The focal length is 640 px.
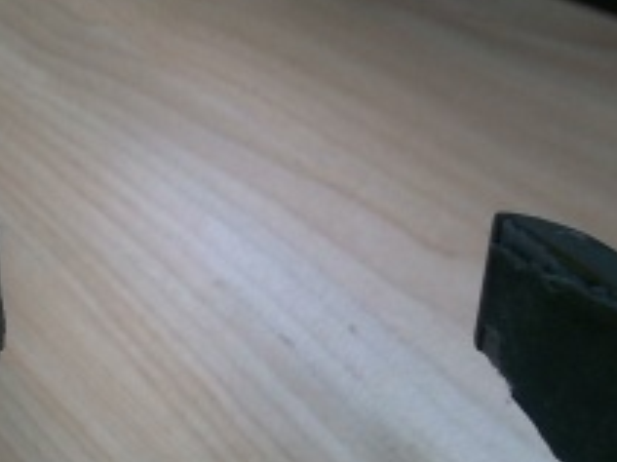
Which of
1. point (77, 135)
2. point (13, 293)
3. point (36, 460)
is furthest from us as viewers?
point (77, 135)

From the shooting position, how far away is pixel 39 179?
20.0 cm

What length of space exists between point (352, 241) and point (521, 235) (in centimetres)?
10.5

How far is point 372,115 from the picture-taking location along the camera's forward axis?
20.6 centimetres

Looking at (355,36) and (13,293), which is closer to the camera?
(13,293)

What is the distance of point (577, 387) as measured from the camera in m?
0.07

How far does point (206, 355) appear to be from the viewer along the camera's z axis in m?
0.17

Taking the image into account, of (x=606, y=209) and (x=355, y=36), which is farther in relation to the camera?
(x=355, y=36)

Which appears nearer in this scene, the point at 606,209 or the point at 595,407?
the point at 595,407

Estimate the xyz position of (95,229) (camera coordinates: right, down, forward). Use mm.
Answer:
(-66, 0, 191)

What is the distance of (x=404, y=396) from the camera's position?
0.542 feet

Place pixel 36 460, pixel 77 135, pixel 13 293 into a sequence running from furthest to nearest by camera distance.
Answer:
pixel 77 135 > pixel 13 293 > pixel 36 460

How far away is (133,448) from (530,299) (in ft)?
0.38

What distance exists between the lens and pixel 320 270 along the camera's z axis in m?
0.18

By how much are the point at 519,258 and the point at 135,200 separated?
0.14m

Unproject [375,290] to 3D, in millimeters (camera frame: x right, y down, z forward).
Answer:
(17, 16, 178)

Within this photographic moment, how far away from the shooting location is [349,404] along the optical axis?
164 mm

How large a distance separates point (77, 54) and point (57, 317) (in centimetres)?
10.6

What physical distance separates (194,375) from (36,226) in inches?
2.86

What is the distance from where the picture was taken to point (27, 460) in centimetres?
15.9

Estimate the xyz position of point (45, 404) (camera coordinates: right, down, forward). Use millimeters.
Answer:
(-72, 48, 165)

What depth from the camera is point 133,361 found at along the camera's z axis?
17.1 cm

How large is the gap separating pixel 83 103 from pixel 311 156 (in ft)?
0.28
